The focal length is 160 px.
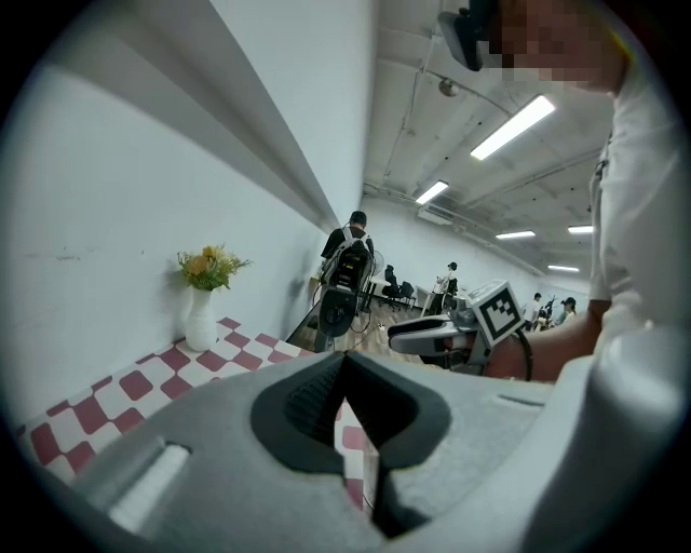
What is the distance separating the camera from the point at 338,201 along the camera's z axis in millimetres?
1525

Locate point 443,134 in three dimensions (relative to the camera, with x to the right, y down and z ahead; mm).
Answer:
(1476, -2096, 1794)

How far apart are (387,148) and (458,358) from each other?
3.284 metres

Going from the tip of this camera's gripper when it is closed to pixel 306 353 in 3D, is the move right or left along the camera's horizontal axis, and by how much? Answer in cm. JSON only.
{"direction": "left", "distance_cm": 15.6}

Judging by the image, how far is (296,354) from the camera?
55.7 centimetres

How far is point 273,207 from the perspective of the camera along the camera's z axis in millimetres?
770

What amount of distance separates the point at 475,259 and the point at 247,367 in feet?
19.516

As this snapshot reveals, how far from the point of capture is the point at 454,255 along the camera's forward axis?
440.0cm

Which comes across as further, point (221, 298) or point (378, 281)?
point (378, 281)

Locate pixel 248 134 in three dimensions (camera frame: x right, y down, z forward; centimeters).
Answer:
(-33.5, -48.8, 42.0)

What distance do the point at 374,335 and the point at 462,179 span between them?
139.17 inches

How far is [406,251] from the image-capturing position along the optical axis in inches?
176.76

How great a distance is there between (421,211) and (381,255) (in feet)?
5.348

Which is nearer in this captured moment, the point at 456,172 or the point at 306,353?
the point at 306,353

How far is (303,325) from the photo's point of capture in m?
2.228

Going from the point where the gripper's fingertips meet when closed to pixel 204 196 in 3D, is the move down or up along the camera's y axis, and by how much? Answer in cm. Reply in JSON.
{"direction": "up", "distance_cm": 28.2}

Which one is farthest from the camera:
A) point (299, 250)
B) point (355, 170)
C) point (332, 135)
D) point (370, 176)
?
point (370, 176)

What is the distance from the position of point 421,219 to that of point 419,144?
2491 millimetres

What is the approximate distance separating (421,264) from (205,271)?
488.4cm

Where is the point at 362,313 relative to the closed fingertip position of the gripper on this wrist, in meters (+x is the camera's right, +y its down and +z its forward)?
(0.344, 0.761, 3.148)

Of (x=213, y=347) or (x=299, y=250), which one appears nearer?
(x=213, y=347)

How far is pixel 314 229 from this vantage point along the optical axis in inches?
62.59

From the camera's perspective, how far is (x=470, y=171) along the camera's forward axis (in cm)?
234.5

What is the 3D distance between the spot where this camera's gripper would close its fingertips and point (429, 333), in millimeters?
151

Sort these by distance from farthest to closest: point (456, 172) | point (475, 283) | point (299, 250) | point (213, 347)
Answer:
point (475, 283), point (456, 172), point (299, 250), point (213, 347)

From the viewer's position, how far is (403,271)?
4.537 m

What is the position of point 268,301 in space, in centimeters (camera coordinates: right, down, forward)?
(-50.8, 18.7, 102.3)
